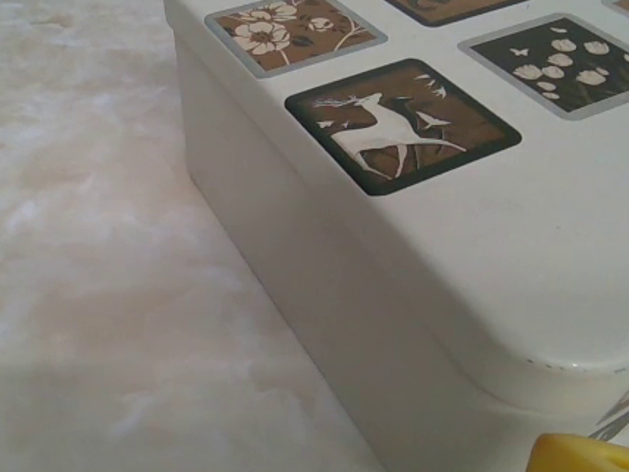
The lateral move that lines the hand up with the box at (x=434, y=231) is 0.036 meters to the right.
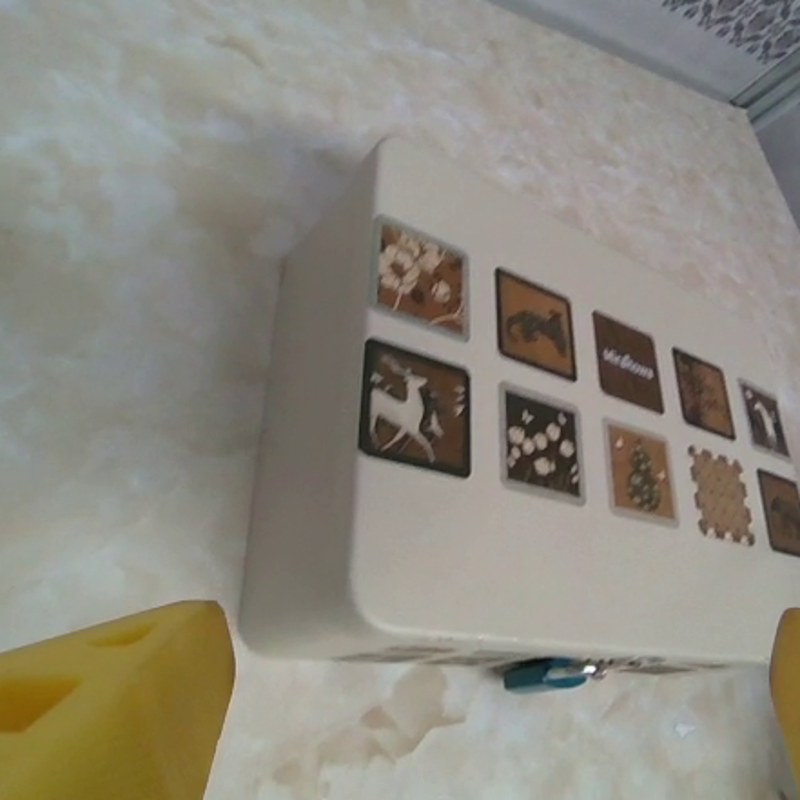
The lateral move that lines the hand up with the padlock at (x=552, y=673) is 0.020 meters to the right.
